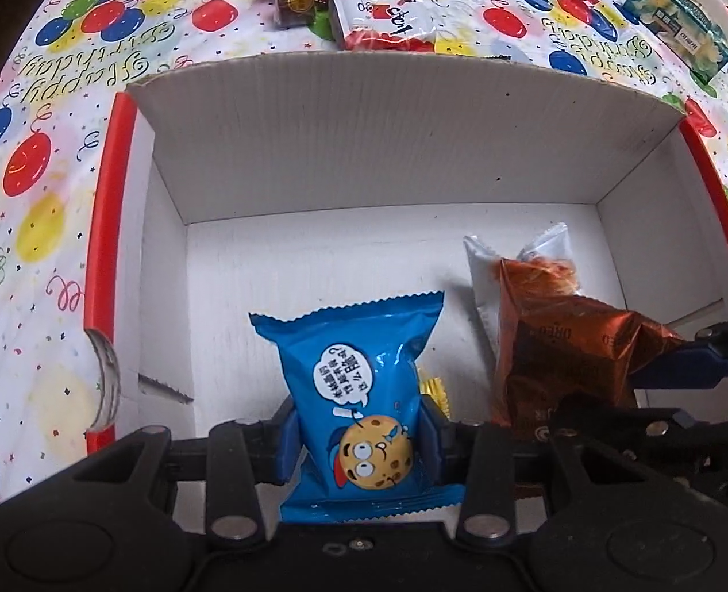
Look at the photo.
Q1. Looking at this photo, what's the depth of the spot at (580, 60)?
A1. 32.9 cm

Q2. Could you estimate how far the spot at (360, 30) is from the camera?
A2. 26.2 cm

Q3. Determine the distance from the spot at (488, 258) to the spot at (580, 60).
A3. 29.6 cm

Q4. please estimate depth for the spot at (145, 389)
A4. 13.6 cm

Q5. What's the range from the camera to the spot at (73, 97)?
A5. 24.5 cm

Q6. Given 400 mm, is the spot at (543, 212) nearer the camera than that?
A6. yes

